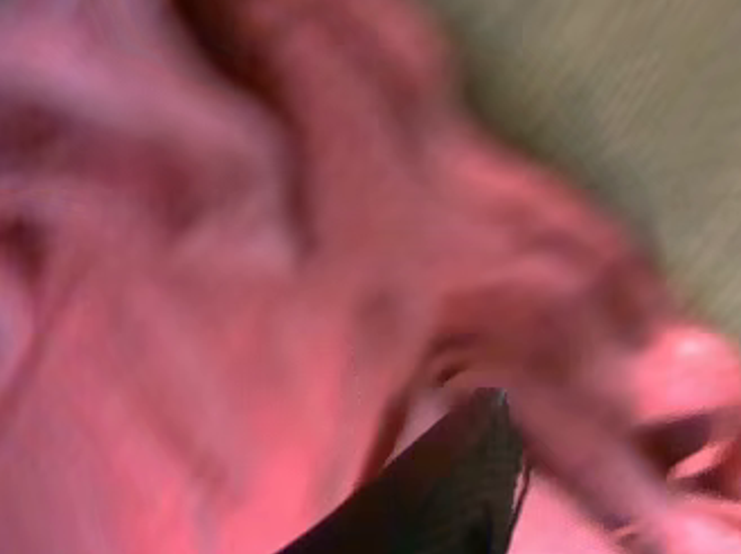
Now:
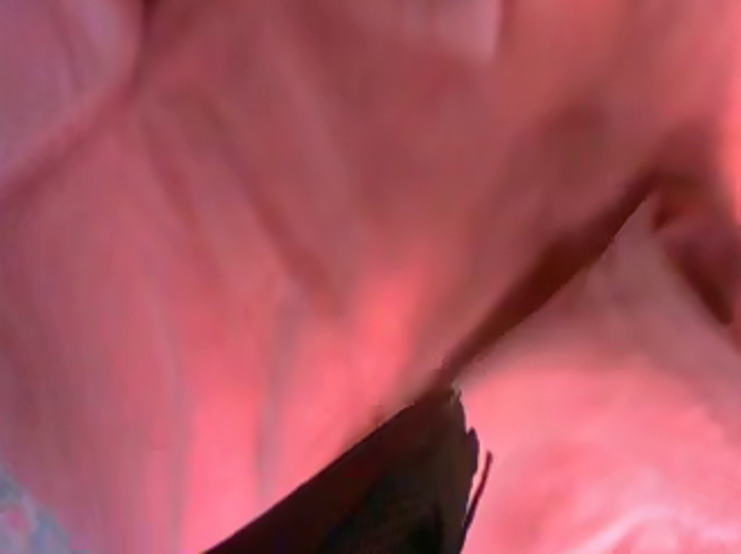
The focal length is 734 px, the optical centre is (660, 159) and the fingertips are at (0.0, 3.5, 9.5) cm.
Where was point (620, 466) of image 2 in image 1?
out of view
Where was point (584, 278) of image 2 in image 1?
[409, 430]
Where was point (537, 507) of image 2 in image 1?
out of view
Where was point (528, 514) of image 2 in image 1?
out of view
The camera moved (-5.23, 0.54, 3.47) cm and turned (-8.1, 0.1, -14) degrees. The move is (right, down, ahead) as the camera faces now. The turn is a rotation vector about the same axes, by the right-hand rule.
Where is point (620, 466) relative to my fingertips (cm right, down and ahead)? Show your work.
In image 1: out of view, so can't triangulate
Depth by eye: about 15.6 cm
Right of the camera = (x - centre x) * depth / focal length = (620 - 660) * 15.6 / 734 = -0.9 cm
Down from the camera = (y - centre y) * depth / focal length = (466 - 159) * 15.6 / 734 = 6.5 cm
From the fingertips = (right, down, depth) - fingertips = (-0.9, 6.5, 15.6) - (0.0, 3.5, 9.5) = (-0.9, 3.0, 6.1) cm
Between the fingers? no
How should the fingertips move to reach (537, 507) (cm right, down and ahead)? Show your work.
In image 1: out of view, so can't triangulate
Depth by eye: about 16.5 cm
Right of the camera = (x - centre x) * depth / focal length = (537 - 660) * 16.5 / 734 = -2.8 cm
Down from the camera = (y - centre y) * depth / focal length = (507 - 159) * 16.5 / 734 = 7.8 cm
From the fingertips = (right, down, depth) - fingertips = (-2.8, 7.8, 16.5) - (0.0, 3.5, 9.5) = (-2.8, 4.3, 7.0) cm
Between the fingers? no
